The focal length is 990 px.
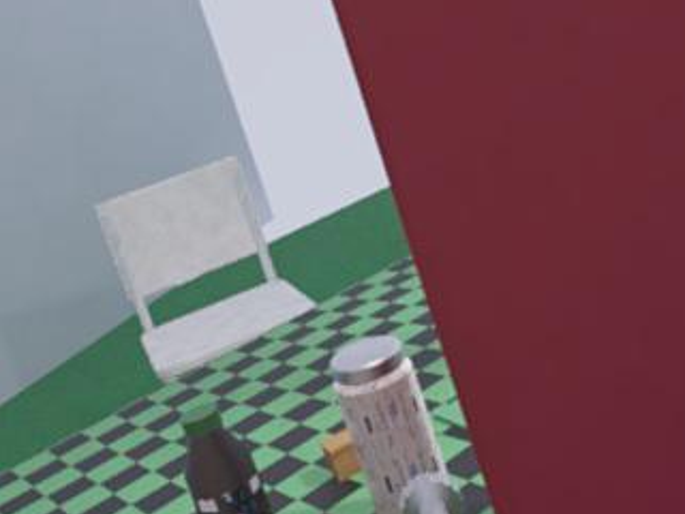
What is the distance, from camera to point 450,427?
929 mm

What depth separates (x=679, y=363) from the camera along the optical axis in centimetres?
38.8

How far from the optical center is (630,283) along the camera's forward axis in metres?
0.382

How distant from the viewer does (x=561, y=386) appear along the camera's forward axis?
15.91 inches
